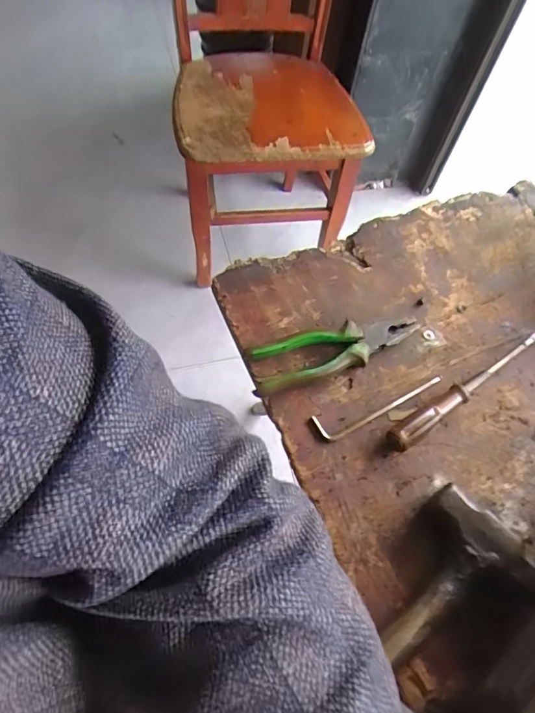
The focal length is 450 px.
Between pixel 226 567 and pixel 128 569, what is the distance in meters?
0.038

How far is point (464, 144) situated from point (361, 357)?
4.071 feet

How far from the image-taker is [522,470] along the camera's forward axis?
0.443 m

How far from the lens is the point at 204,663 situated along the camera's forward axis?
0.573 ft

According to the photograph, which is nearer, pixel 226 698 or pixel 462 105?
pixel 226 698

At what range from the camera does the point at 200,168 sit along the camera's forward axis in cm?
97.4

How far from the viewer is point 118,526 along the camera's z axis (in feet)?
0.526

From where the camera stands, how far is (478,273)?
0.560 meters

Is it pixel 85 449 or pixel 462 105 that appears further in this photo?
pixel 462 105

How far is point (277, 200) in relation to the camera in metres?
1.481

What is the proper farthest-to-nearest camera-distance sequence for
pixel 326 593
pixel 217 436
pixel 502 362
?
1. pixel 502 362
2. pixel 217 436
3. pixel 326 593

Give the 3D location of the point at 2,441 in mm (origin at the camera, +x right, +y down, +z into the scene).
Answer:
(-86, 28, 145)

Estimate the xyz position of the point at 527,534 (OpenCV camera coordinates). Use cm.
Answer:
(24.1, 16.5, 41.3)

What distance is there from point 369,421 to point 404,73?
112.6cm

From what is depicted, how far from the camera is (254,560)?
180 mm

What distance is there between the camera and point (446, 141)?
137.0 cm

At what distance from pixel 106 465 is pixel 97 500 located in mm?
13

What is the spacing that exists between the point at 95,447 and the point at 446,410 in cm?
38.2

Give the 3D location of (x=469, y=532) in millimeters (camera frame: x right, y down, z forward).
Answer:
(169, 148, 374)

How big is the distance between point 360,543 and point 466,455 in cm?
14.4

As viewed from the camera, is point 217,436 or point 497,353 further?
point 497,353

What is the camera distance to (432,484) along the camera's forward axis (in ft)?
1.411

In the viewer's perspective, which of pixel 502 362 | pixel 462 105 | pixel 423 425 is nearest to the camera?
pixel 423 425
